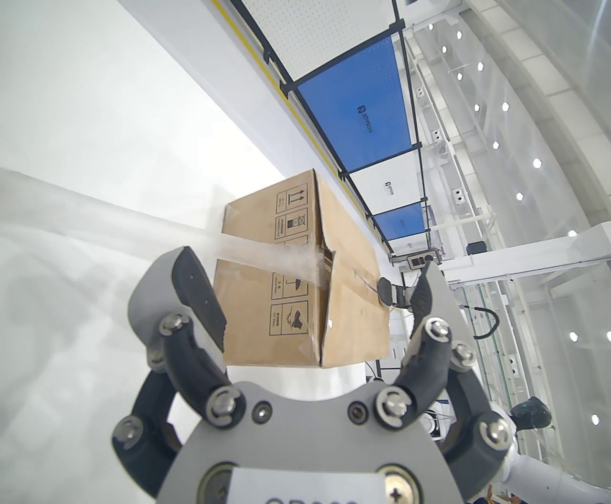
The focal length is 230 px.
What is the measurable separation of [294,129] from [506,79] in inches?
249.66

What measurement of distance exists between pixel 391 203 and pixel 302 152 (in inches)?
89.28

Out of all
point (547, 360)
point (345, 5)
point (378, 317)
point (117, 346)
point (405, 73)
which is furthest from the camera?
point (547, 360)

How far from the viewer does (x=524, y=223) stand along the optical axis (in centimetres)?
529.0

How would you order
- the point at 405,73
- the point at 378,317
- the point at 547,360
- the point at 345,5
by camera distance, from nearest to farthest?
the point at 378,317, the point at 345,5, the point at 405,73, the point at 547,360

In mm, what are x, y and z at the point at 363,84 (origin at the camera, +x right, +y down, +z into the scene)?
(488, -1607, 2136)

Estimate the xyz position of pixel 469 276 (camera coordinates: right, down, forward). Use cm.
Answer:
(369.6, 58.7, 528.2)

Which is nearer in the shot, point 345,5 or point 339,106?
point 345,5

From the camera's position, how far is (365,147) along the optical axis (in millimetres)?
2836

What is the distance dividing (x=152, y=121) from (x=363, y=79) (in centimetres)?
242.0

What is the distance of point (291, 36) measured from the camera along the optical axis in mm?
1772

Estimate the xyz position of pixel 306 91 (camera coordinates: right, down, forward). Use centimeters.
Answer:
(-6.2, -157.3, 219.4)

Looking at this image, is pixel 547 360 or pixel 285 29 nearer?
pixel 285 29

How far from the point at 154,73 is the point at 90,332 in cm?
33.3

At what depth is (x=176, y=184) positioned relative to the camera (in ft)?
0.970

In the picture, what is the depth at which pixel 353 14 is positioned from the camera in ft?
5.351

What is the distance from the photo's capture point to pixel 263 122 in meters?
1.728

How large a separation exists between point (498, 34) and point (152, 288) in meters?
8.405

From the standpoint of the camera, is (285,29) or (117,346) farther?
(285,29)

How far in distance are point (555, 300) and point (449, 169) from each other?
4282 mm

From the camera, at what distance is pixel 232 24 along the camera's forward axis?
157.8 cm

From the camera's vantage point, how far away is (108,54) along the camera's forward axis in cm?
24.2

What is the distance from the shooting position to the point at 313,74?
205.0 centimetres
